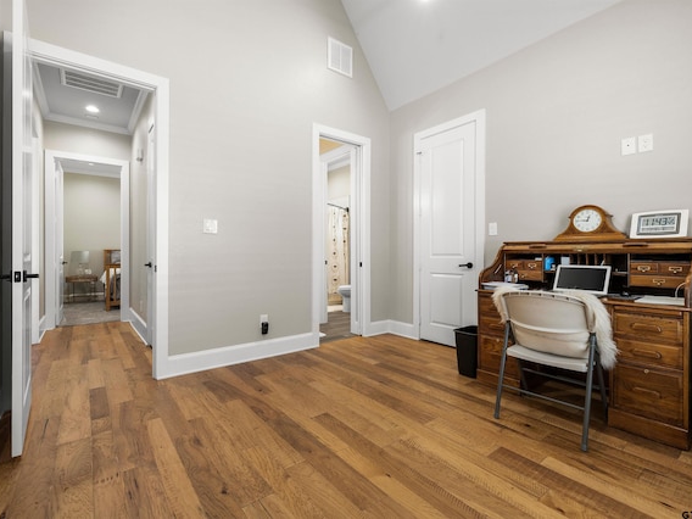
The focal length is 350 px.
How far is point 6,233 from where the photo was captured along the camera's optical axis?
2047 millimetres

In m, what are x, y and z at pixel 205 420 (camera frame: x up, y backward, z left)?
(-0.96, -2.08, 0.84)

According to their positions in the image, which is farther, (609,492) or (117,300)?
(117,300)

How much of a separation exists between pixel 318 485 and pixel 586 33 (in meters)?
3.65

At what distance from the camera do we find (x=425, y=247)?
406 cm

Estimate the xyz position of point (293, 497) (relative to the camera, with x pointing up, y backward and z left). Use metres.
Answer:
(-0.98, -1.45, 0.22)

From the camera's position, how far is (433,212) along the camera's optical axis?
3.98 m

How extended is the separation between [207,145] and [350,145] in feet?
5.97

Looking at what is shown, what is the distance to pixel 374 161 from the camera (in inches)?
171

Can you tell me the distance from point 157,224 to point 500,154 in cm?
310

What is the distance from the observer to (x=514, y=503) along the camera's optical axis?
143cm

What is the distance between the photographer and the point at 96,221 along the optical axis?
23.4 ft

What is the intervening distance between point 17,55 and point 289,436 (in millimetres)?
2308

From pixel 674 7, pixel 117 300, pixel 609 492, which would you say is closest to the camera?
pixel 609 492

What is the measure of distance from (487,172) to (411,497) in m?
2.95

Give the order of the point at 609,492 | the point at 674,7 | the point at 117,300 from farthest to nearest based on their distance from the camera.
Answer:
the point at 117,300 → the point at 674,7 → the point at 609,492

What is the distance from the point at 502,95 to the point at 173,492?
3.86 m

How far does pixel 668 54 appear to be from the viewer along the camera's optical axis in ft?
8.15

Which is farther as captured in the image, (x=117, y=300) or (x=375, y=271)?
(x=117, y=300)

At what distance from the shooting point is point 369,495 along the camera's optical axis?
147cm

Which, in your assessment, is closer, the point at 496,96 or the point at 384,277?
the point at 496,96

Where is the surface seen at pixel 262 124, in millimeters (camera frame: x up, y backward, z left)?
(1274, -3327, 793)

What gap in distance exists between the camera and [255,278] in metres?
3.30
